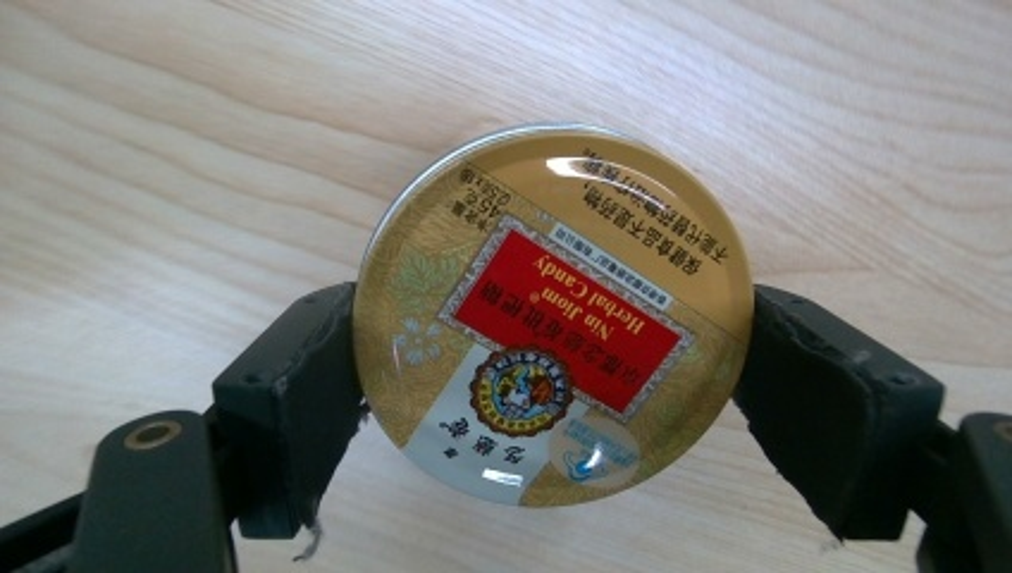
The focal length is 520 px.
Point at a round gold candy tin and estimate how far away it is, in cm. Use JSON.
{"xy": [552, 297], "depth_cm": 7.6}
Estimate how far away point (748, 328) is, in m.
0.082
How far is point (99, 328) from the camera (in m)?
0.140
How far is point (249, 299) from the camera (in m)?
0.139
